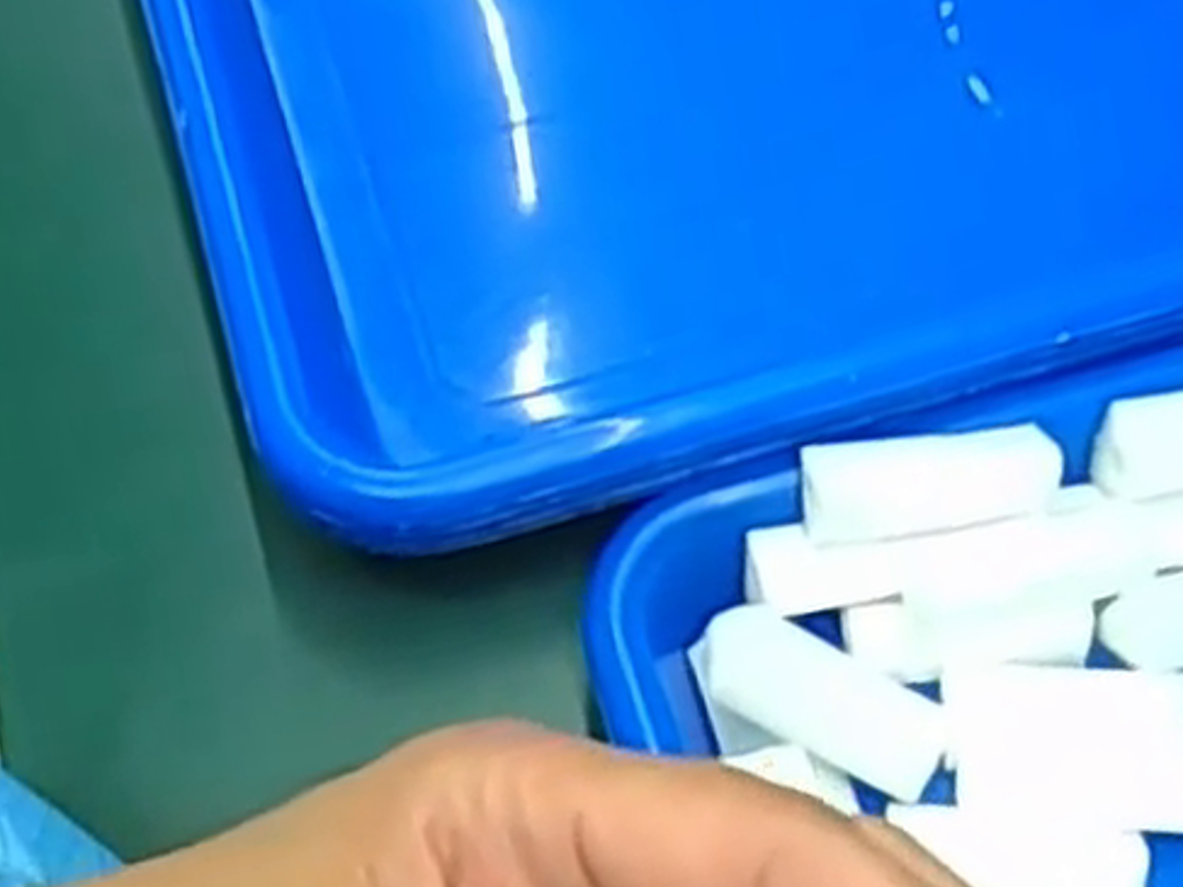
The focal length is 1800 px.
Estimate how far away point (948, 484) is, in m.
0.334
